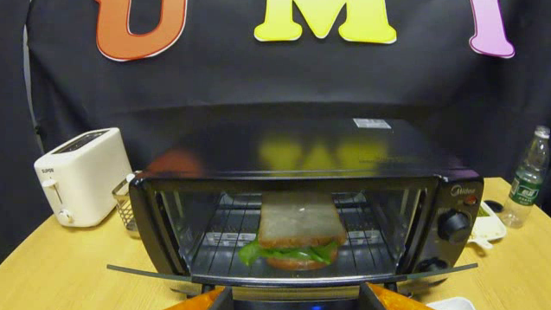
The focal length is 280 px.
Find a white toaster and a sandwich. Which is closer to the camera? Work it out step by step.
White toaster: pixel (82, 170), depth ≈ 35.7 cm
Sandwich: pixel (301, 232), depth ≈ 28.4 cm
Comparison: 28.4 < 35.7
Answer: sandwich
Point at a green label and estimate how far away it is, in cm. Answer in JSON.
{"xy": [524, 189], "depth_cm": 35.2}
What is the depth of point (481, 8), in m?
0.482
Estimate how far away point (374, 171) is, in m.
0.217
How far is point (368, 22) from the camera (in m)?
0.527
